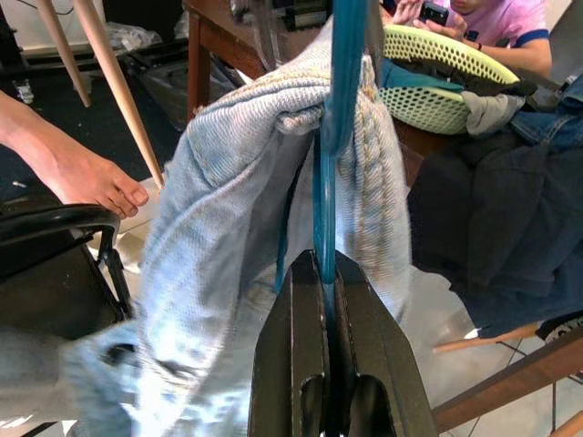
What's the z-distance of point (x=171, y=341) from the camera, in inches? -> It's roughly 5.4 inches from the lens.
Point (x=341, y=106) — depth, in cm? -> Roughly 7.7 centimeters from the viewpoint.
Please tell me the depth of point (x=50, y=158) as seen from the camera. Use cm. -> I'd estimate 49.6 centimeters.
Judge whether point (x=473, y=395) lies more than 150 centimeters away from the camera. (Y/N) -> N
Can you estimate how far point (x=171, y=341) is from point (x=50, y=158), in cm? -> It comes to 47.3 centimeters.
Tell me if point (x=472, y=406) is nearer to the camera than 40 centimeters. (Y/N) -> N
